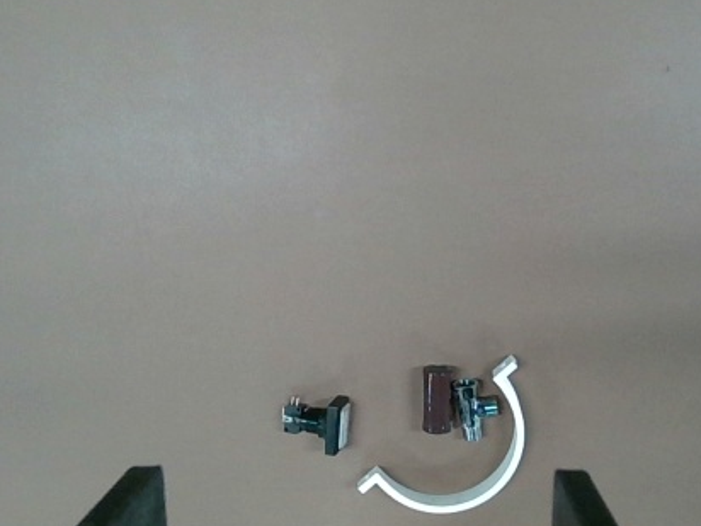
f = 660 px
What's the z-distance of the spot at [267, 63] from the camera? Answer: It's about 0.628 metres away.
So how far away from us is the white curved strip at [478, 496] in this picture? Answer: The white curved strip at [478, 496] sits about 0.640 metres away.
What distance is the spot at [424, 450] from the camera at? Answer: It's roughly 0.658 metres from the lens.
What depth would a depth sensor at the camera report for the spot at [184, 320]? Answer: Depth: 0.672 metres.
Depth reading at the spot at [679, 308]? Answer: Close to 0.610 metres.
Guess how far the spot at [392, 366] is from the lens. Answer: That's 0.652 metres.
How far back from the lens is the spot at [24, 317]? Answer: Close to 0.692 metres.
